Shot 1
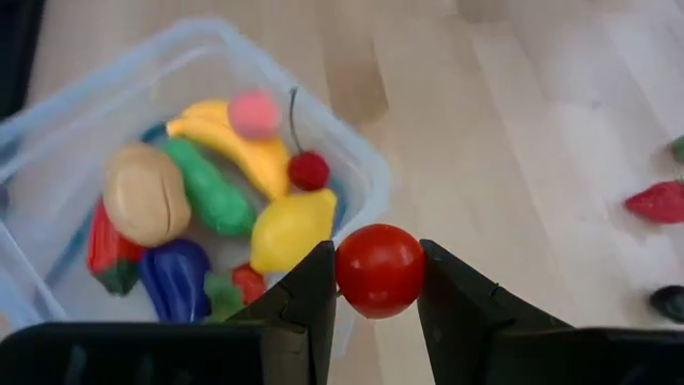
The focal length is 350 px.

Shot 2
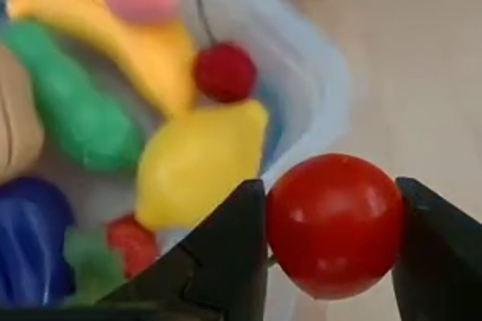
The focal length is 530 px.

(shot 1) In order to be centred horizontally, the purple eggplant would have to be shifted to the right.
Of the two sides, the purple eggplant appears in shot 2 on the left.
